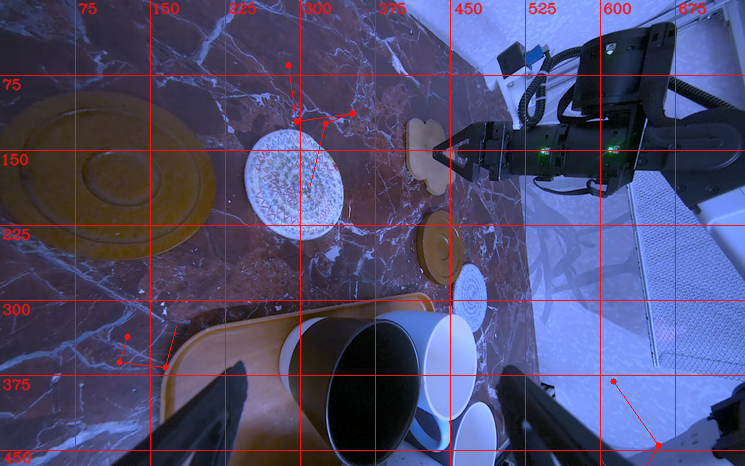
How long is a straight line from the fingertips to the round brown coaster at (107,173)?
0.217 m
